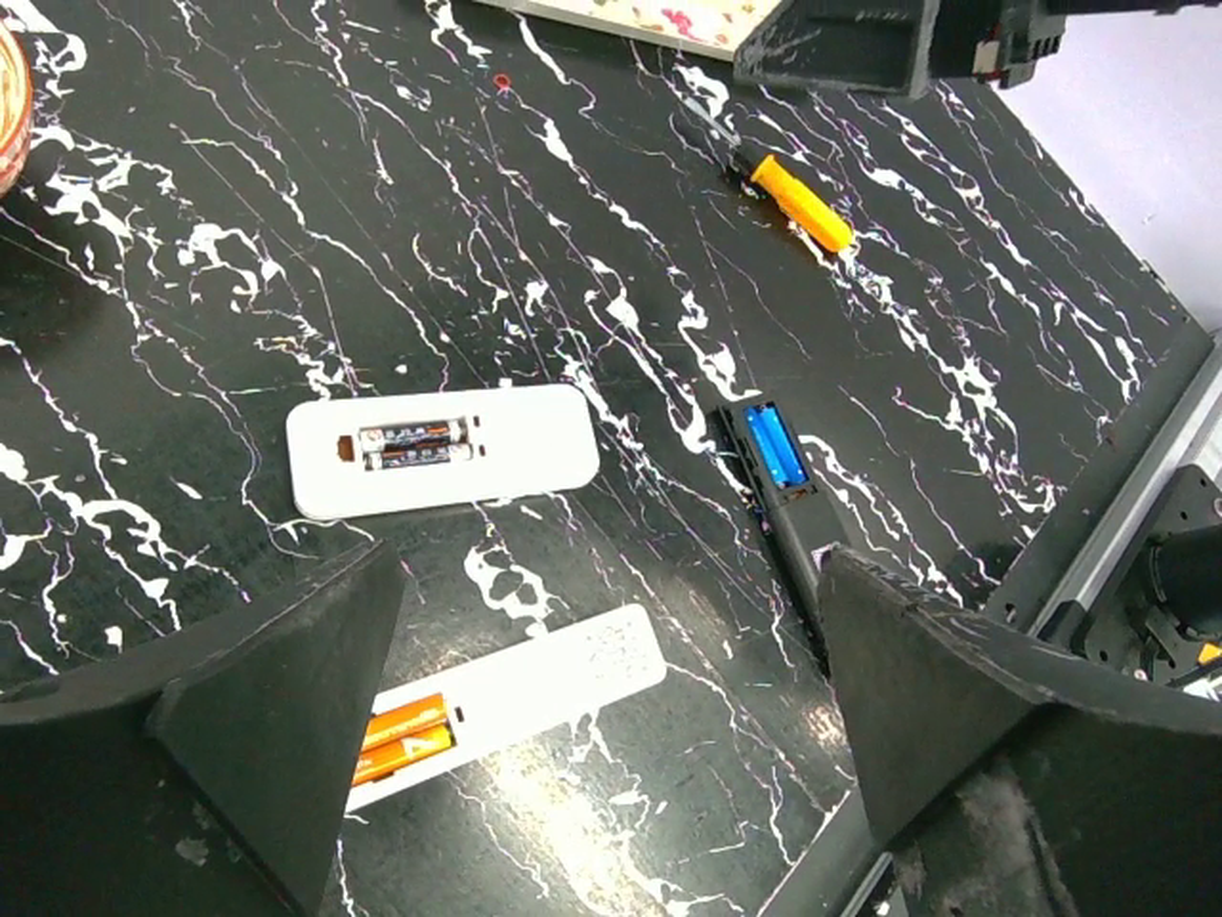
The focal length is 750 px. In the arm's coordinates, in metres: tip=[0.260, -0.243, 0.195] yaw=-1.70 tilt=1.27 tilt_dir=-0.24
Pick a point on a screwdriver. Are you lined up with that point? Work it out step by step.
Screwdriver: at (753, 161)
Where the gripper would land if it went straight down: (463, 661)
Error right in the picture ≈ 0.153 m
Error up in the picture ≈ 0.314 m
Picture right, in the arm's axes = (cos(yaw), sin(yaw)) = (cos(-1.70), sin(-1.70)) = (-0.129, -0.992)
Picture up, in the arm's axes = (-sin(yaw), cos(yaw)) = (0.992, -0.129)
Move = error right * picture right + error up * picture up = 0.153 * (-0.129, -0.992) + 0.314 * (0.992, -0.129) = (0.292, -0.192) m
Goal = tip + move = (0.260, -0.243) + (0.292, -0.192) = (0.552, -0.435) m
Length of the move = sqrt(0.292^2 + (-0.192)^2) = 0.349 m
Lined up (within 0.02 m)? 0.349 >= 0.02, so no
